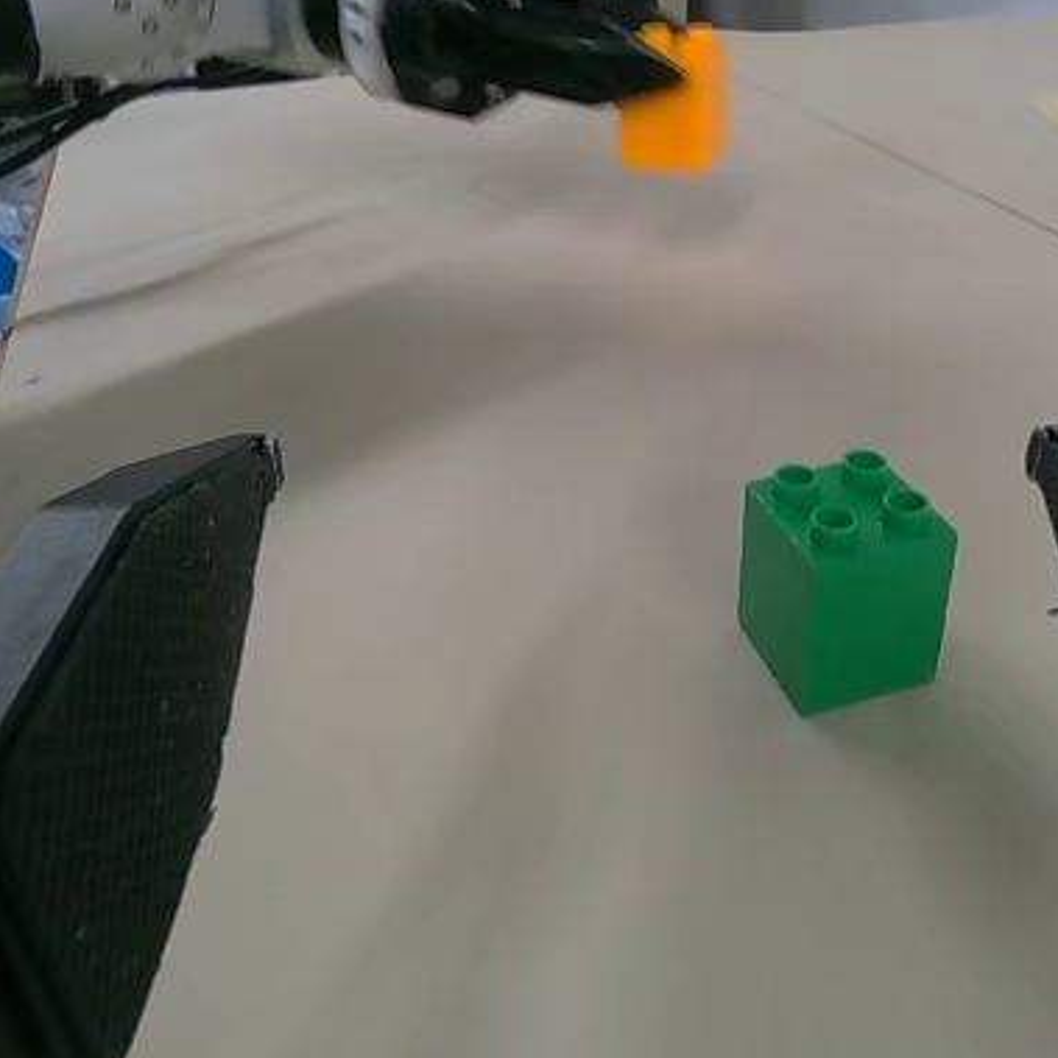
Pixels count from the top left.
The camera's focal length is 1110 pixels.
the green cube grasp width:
43 millimetres
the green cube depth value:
208 millimetres
